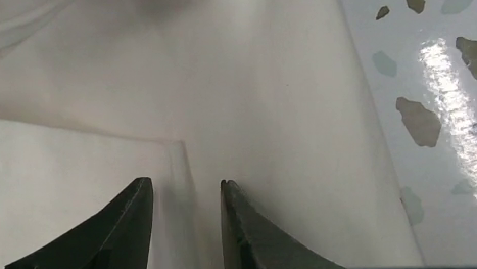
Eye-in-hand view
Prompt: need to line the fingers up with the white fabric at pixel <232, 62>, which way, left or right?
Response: right

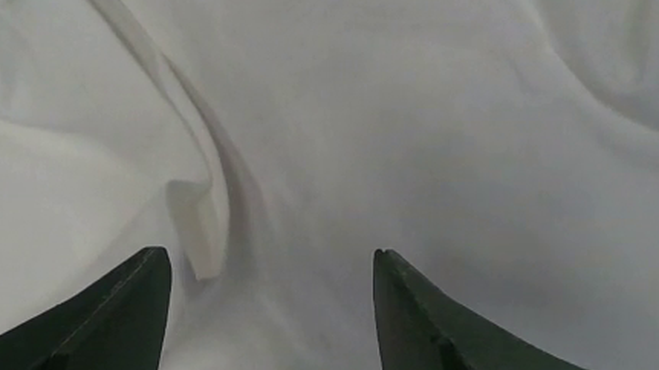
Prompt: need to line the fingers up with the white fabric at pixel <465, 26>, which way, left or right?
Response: right

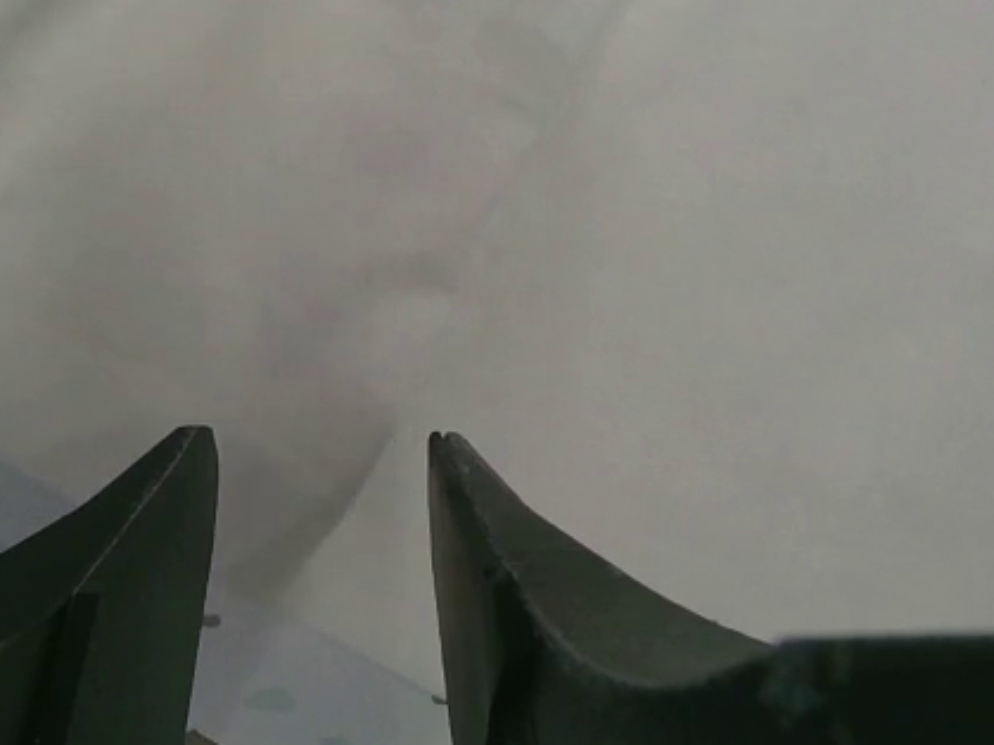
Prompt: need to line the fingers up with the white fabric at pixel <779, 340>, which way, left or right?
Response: right

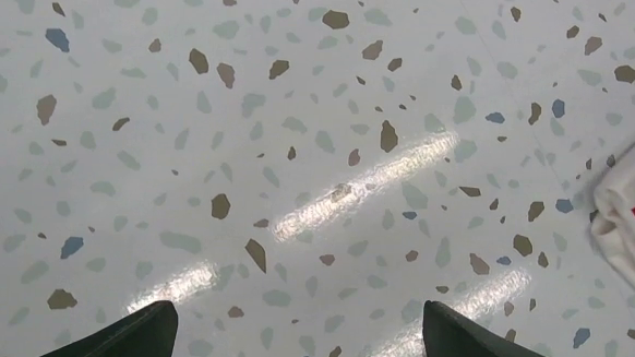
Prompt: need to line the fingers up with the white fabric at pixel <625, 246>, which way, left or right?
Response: right

